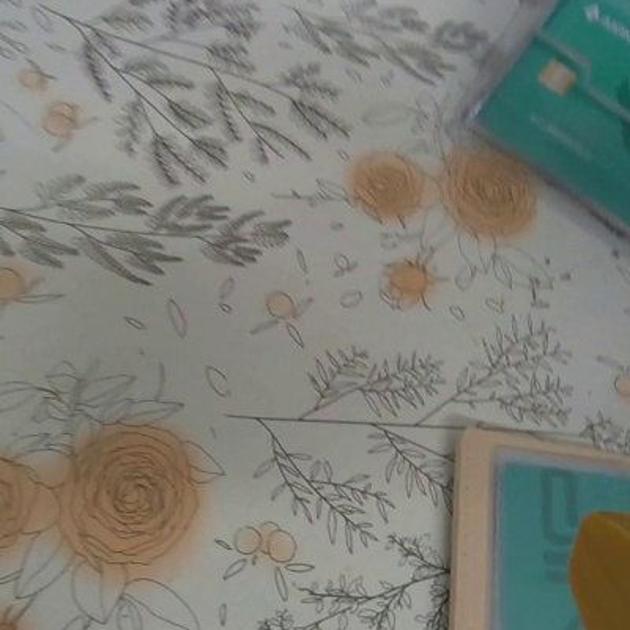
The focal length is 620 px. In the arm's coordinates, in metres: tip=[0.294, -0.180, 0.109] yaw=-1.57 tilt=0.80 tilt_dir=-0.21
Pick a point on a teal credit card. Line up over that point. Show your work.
Teal credit card: pixel (542, 501)
Going straight down, the gripper lands at: (201, 540)
Error right in the image ~ 0.112 m
Error up in the image ~ 0.010 m
Image right, in the arm's axes = (cos(yaw), sin(yaw)) = (cos(-1.57), sin(-1.57)) = (0.001, -1.000)
Image up, in the arm's axes = (-sin(yaw), cos(yaw)) = (1.000, 0.001)
Move = error right * image right + error up * image up = 0.112 * (0.001, -1.000) + 0.010 * (1.000, 0.001) = (0.010, -0.112) m
New position = tip + move = (0.294, -0.180) + (0.010, -0.112) = (0.304, -0.292) m
Length of the move = sqrt(0.010**2 + (-0.112)**2) = 0.112 m
Lined up before the move (within 0.02 m)? 0.112 >= 0.02, so no
